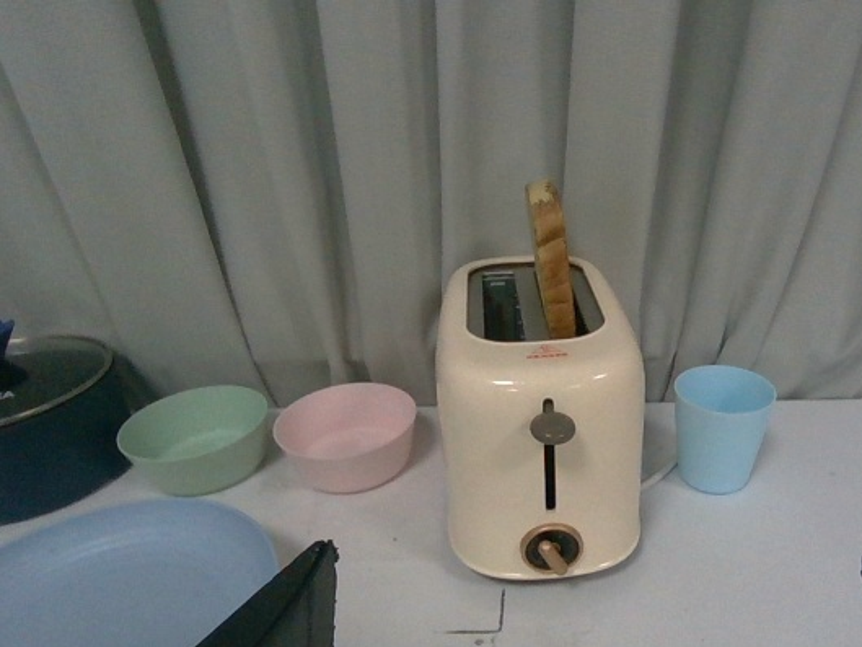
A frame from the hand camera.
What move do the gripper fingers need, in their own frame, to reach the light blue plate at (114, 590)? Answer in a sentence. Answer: For the jaws to reach the light blue plate, they need to travel 0.283 metres left, 0.259 metres down and 0.233 metres forward.
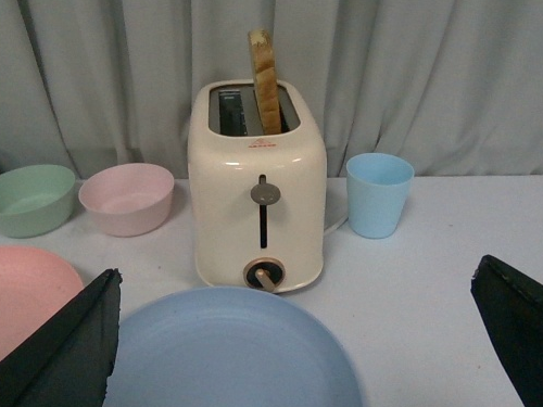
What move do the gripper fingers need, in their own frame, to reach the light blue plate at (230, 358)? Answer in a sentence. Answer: For the jaws to reach the light blue plate, they need to travel 0.021 metres left, 0.253 metres down and 0.166 metres forward.
